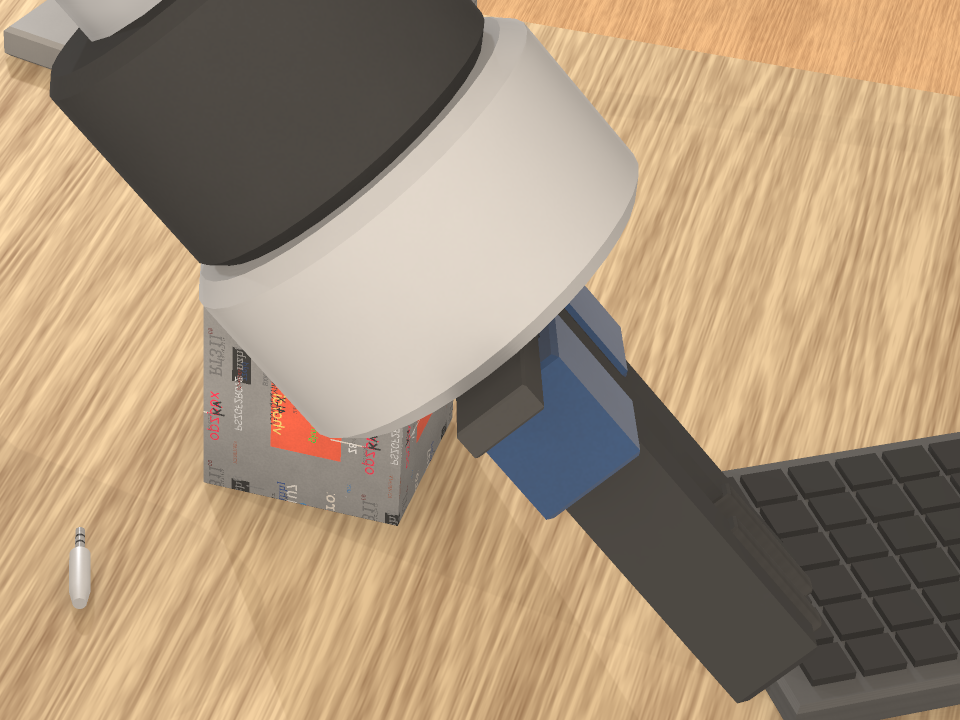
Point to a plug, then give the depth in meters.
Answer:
(79, 571), 1.098 meters

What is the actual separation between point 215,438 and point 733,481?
0.19 meters

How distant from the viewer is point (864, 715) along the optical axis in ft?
3.48

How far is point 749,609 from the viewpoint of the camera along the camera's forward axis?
0.60m

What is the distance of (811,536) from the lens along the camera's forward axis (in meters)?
1.12

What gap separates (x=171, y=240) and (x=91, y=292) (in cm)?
4.9

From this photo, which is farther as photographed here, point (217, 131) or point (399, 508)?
point (399, 508)

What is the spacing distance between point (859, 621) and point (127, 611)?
0.834 feet

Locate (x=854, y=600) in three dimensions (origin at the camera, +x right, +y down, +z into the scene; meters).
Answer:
(0.130, 0.084, 1.093)

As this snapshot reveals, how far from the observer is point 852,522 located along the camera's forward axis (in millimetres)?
1130

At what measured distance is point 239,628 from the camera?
1.09 meters

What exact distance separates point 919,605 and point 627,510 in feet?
1.70

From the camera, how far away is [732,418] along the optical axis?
3.952 feet

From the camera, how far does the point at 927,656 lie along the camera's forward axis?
3.513 ft

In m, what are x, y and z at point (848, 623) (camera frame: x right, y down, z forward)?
(0.127, 0.091, 1.083)

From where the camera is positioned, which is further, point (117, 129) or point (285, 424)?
point (285, 424)

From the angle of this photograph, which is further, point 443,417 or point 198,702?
point 443,417

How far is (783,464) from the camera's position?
45.64 inches
